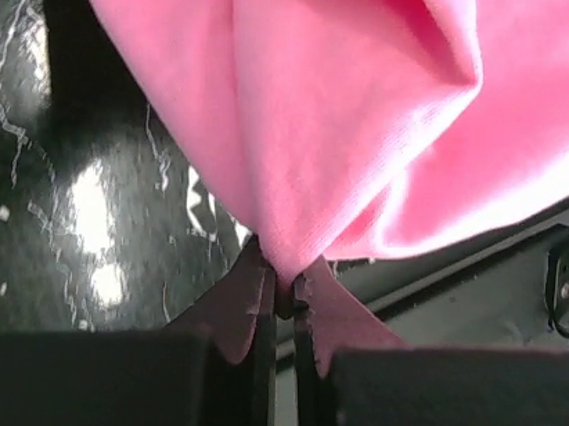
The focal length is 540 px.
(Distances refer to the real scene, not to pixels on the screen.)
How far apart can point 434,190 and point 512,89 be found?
5.4 cm

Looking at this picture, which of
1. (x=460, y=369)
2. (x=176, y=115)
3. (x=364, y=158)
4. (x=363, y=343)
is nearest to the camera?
(x=460, y=369)

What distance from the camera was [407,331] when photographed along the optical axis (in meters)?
0.348

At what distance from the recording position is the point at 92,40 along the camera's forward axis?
0.201 m

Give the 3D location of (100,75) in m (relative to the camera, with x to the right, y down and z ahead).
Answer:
(-0.071, -0.053, 0.206)

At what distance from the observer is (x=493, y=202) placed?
0.164m

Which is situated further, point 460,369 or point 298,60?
point 298,60

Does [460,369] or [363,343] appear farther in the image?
[363,343]

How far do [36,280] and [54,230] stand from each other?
2.1cm

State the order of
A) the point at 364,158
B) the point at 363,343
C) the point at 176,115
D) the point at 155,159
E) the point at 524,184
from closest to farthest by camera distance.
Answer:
the point at 363,343, the point at 364,158, the point at 176,115, the point at 524,184, the point at 155,159

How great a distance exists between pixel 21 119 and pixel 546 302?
1.323 ft

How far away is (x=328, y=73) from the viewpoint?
0.410ft

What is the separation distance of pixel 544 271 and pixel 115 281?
13.18 inches

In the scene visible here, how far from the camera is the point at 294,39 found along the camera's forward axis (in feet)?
0.424

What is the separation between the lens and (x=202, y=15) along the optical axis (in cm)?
15.0

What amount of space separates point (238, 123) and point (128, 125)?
9.8cm

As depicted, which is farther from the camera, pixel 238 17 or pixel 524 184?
pixel 524 184

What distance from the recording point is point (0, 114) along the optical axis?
0.627 ft

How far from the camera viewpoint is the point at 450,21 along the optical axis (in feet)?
0.377

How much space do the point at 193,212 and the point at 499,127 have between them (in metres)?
0.134

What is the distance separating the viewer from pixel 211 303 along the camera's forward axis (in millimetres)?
94

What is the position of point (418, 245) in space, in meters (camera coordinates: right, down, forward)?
(0.038, 0.009, 0.153)

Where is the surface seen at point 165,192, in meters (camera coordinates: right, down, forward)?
(-0.051, -0.009, 0.234)
